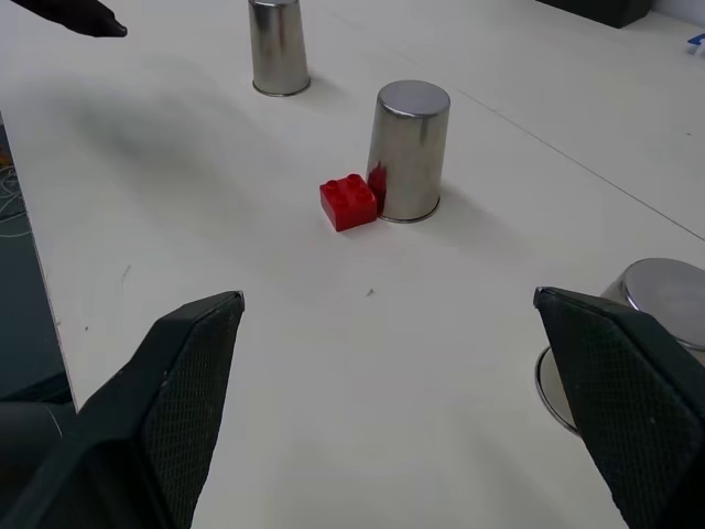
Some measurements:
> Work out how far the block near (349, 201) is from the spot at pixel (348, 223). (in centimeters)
The distance is about 1.5 centimetres.
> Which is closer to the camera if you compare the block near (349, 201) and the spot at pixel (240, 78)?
I'd say the block near (349, 201).
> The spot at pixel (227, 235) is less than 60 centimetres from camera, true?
Yes.
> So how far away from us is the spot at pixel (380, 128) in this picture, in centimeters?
Somewhere near 27.0 centimetres.
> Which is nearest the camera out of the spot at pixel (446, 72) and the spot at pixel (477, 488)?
Should be the spot at pixel (477, 488).
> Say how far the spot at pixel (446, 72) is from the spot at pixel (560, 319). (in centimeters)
They're about 43.1 centimetres apart.
